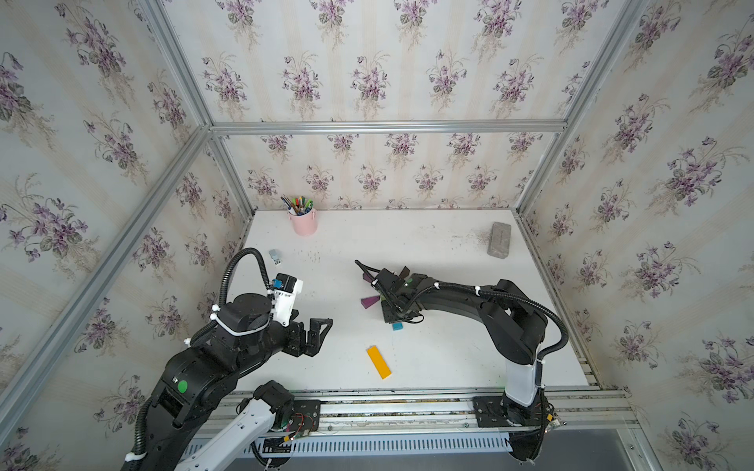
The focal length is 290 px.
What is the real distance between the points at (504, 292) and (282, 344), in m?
0.408
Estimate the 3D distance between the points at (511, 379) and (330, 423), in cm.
45.8
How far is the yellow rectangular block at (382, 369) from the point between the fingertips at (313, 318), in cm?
31.6
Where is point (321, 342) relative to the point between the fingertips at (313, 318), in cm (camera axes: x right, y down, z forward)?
3.0, 2.6, -6.7
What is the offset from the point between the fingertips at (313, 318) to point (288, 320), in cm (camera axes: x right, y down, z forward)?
-2.3, -2.5, -10.3
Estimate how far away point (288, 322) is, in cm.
52.4
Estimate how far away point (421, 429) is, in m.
0.728
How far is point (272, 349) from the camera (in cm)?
49.2
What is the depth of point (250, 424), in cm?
58.2
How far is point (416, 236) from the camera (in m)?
1.132
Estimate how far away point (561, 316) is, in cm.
94.5
